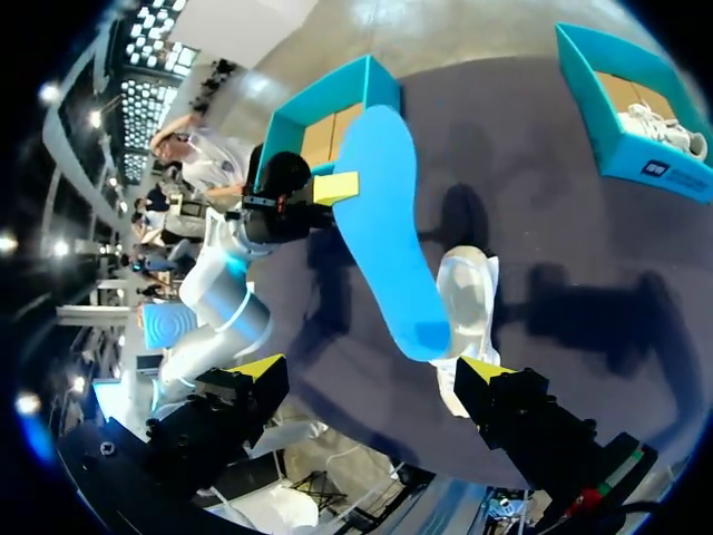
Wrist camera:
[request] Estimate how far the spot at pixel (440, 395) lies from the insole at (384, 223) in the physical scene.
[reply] 37.4 centimetres
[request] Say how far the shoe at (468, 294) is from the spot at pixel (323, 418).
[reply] 55.9 centimetres
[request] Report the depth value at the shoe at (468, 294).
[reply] 32.7 centimetres
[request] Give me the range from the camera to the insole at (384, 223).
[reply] 18.7 centimetres
